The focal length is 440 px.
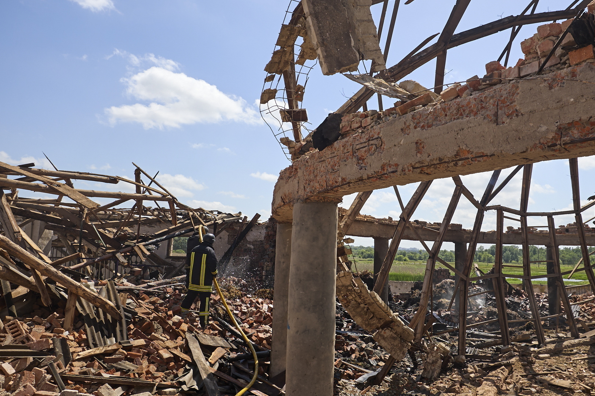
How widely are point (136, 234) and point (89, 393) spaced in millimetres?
10204

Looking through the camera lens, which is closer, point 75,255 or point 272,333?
point 272,333

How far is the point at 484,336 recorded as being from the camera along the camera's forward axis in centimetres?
1229

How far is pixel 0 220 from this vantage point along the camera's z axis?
9.30 metres

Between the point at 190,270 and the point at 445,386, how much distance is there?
536 cm

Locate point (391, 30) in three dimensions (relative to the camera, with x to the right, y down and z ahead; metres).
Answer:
(1.62, -2.82, 7.27)

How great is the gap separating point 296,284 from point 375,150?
1697 millimetres

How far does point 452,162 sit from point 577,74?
44.4 inches

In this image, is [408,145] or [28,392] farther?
[28,392]

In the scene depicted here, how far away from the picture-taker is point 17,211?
1293 centimetres

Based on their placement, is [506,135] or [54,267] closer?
[506,135]

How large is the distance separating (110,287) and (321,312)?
5765mm

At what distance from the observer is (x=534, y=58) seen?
301 centimetres

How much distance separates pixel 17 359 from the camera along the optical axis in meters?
6.75

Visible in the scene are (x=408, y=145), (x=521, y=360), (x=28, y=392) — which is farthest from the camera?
(x=521, y=360)

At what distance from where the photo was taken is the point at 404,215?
29.0 feet

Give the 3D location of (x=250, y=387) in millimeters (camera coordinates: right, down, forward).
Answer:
(-667, 3141, 7704)

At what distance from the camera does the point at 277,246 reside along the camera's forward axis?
309 inches

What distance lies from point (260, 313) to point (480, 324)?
7.28 metres

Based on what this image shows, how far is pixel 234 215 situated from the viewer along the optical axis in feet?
62.0

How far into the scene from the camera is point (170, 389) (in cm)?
728

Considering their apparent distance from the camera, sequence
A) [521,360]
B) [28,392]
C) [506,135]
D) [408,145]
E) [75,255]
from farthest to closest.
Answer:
[75,255] → [521,360] → [28,392] → [408,145] → [506,135]

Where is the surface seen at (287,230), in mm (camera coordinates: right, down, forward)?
(-74, 559, 7850)
